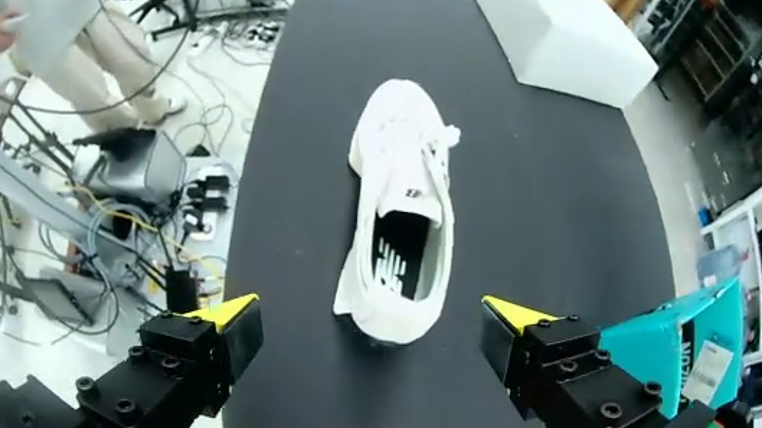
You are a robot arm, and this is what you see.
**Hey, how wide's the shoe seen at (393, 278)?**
7.3 cm.

